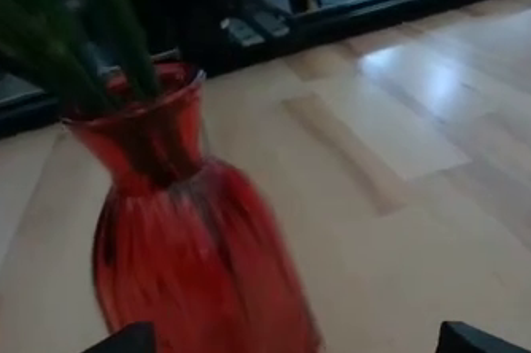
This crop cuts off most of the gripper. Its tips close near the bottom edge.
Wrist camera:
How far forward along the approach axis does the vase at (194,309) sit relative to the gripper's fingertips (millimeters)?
30 millimeters.

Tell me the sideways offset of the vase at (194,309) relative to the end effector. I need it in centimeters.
2.7 centimeters left.

